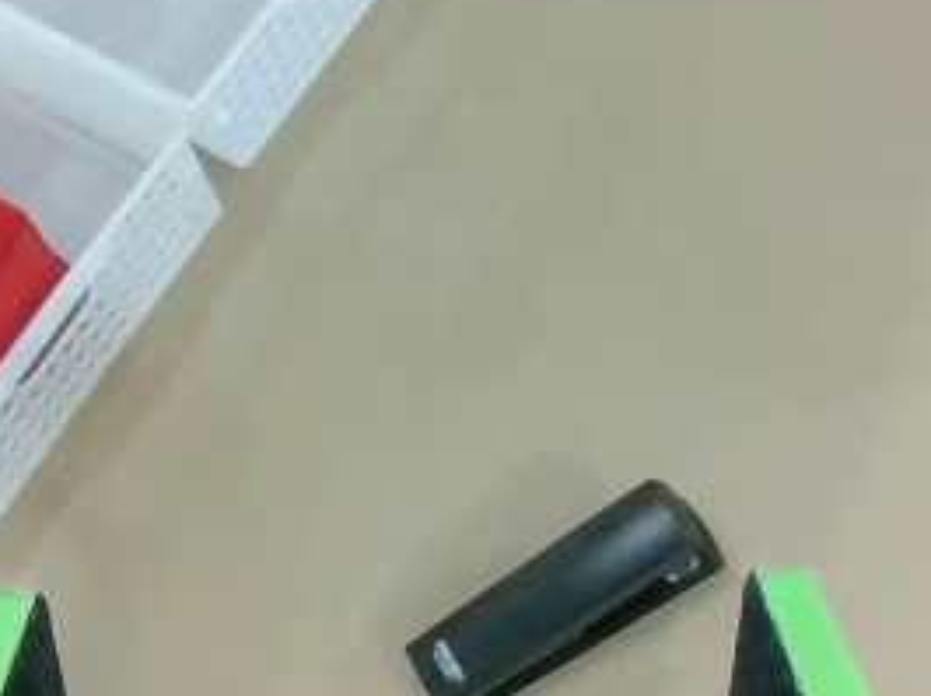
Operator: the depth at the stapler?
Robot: 16.7 inches
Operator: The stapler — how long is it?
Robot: 4.6 inches
